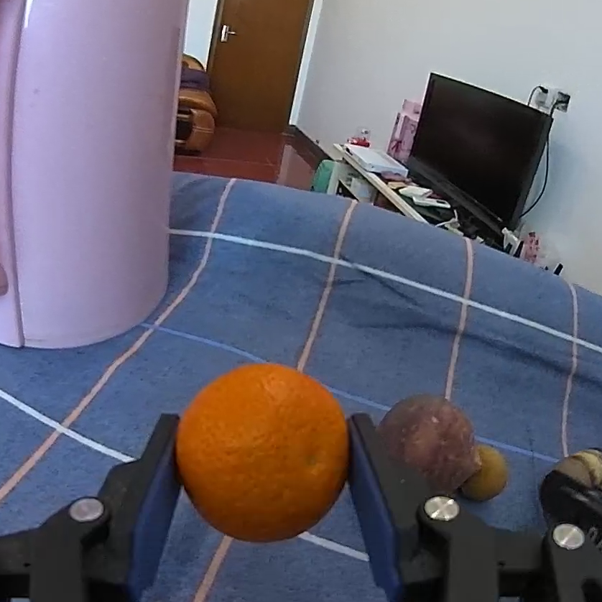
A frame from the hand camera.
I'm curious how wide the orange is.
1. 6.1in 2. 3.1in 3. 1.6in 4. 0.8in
3
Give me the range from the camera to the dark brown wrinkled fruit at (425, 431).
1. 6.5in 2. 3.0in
1
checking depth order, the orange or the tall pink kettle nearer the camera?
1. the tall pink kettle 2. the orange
2
